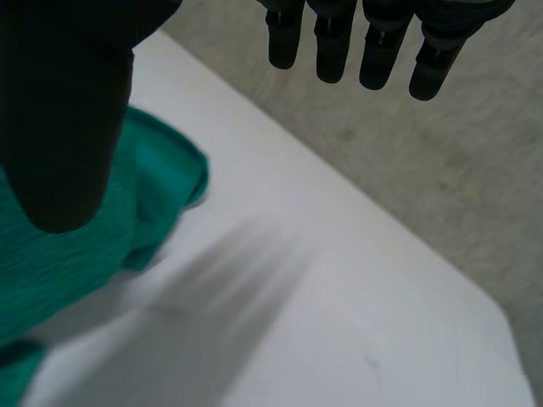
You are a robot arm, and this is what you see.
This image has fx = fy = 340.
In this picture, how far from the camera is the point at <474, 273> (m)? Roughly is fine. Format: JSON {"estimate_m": 0.64}
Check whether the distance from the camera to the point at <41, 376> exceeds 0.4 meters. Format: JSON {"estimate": false}
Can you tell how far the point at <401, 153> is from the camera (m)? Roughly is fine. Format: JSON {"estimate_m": 0.63}
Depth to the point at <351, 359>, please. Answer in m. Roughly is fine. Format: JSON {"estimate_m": 0.33}
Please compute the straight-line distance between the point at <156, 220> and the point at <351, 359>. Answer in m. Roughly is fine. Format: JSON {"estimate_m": 0.23}
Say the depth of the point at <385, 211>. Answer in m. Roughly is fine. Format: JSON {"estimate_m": 0.68}
